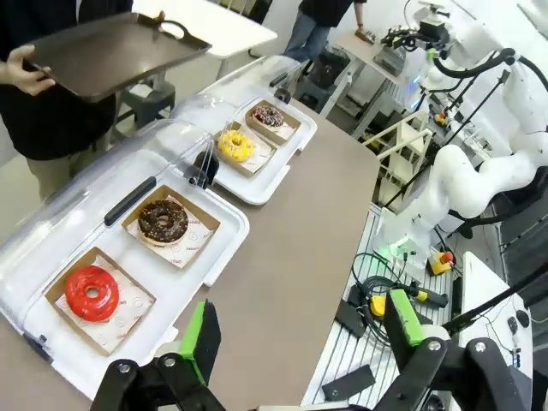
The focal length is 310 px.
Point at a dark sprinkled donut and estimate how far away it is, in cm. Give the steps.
Pixel: (267, 116)
Endpoints: (255, 107), (282, 124)
Size in pixels = sqrt((282 - 255)**2 + (124 - 107)**2) = 32 px
Real size ~ 9.3 cm
Depth = focal length * real size / size in pixels = 310 * 9.3 / 32 = 90.1 cm
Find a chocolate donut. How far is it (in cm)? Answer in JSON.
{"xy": [163, 221], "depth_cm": 55.1}
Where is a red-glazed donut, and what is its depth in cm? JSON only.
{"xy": [91, 294], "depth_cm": 42.9}
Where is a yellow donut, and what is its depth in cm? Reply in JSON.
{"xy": [235, 145], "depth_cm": 75.0}
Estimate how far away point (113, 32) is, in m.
0.568
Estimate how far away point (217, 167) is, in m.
0.647
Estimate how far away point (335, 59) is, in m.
2.519
